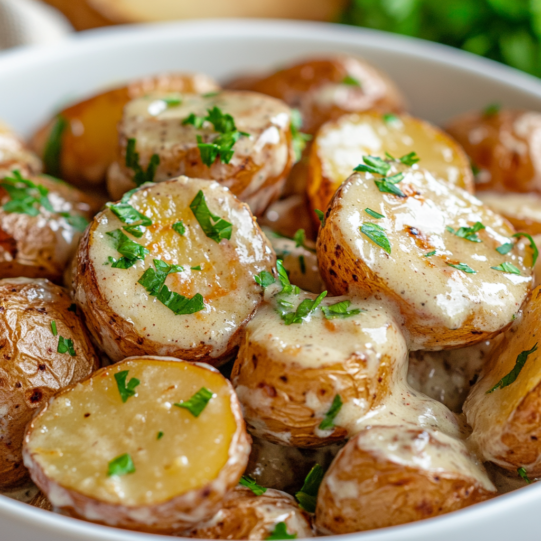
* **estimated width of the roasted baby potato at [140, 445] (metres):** 0.039
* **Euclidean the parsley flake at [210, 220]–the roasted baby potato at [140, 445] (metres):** 0.047
